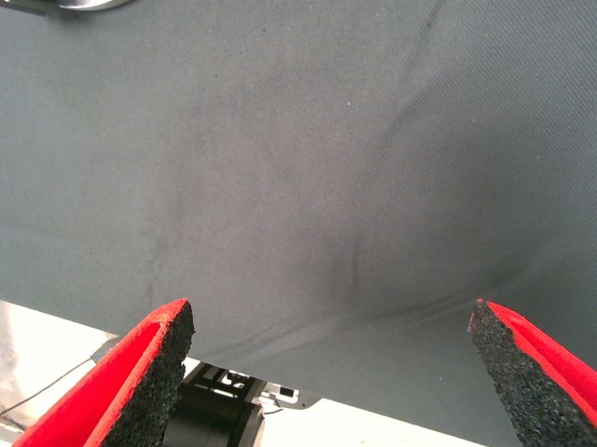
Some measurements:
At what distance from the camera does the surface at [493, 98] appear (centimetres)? Looks like 15.0 centimetres.
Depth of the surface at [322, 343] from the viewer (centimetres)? About 20.9 centimetres.
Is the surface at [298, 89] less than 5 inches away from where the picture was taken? No
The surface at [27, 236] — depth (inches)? 8.8 inches, roughly.
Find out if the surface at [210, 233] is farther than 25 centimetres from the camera No
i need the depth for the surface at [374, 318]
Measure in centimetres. Looks like 19.7 centimetres.
